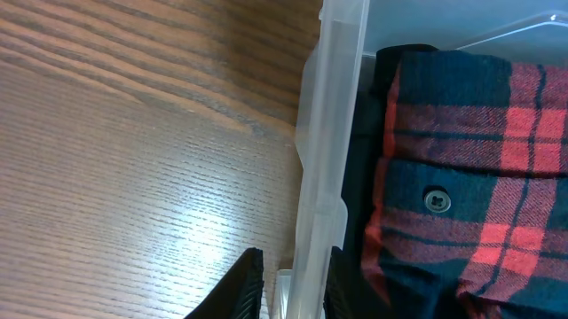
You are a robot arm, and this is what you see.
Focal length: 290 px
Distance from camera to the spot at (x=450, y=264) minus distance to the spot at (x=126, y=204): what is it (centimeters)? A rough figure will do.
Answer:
-5 centimeters
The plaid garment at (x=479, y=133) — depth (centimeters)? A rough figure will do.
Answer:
13 centimeters
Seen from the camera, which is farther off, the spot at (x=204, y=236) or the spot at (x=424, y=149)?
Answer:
the spot at (x=204, y=236)
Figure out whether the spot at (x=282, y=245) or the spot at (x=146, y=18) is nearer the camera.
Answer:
the spot at (x=146, y=18)
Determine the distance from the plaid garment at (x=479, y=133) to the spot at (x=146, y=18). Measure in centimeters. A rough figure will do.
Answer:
20 centimeters
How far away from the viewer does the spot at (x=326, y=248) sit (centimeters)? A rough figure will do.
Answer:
8 centimeters
